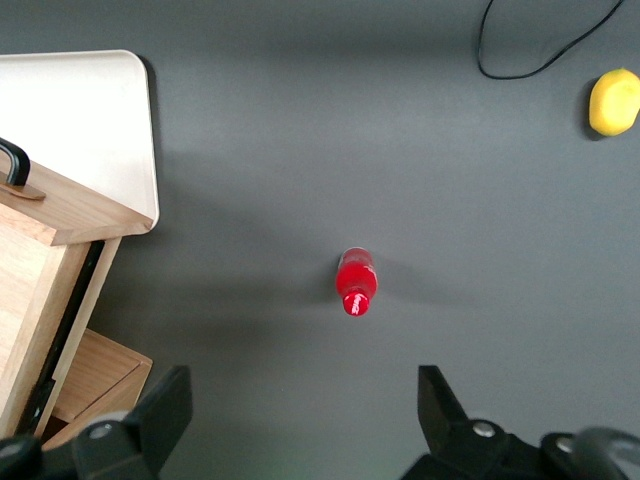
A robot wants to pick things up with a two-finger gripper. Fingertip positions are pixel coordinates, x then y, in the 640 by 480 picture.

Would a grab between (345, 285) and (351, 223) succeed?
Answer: No

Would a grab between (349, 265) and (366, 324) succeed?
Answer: Yes

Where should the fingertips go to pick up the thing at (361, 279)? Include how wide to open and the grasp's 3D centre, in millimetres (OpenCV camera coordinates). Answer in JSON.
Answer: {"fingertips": [[329, 285], [387, 297]], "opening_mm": 66, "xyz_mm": [38, 57, 431]}

